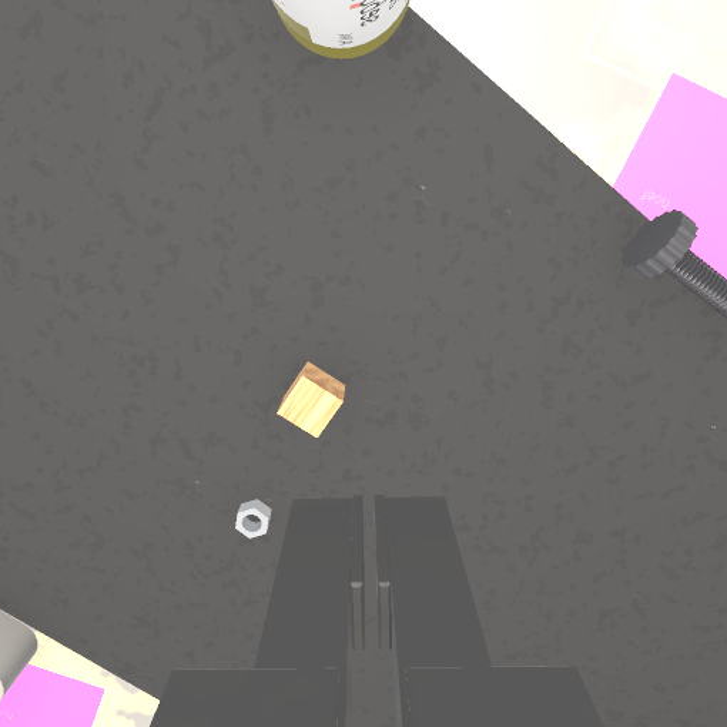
Is it the case that the block near (312, 399) is closer to the camera than the nut near (253, 526)? Answer yes or no.
=> Yes
Say how far the block near (312, 399) is from the spot at pixel (148, 30). Give it in centimeters.
=> 16.7 cm
I want to know how far the bolt near (667, 251) is from the camera. Give it in centimeters.
=> 20.0 cm
What's the range from the camera to the spot at pixel (342, 429)? Give it in centimeters.
=> 25.4 cm
Report the depth value at the spot at pixel (426, 161). Give it in centimeters.
=> 21.7 cm
If I'm looking through this camera, how far away is the spot at pixel (200, 538)? Give it in centimeters.
=> 27.4 cm
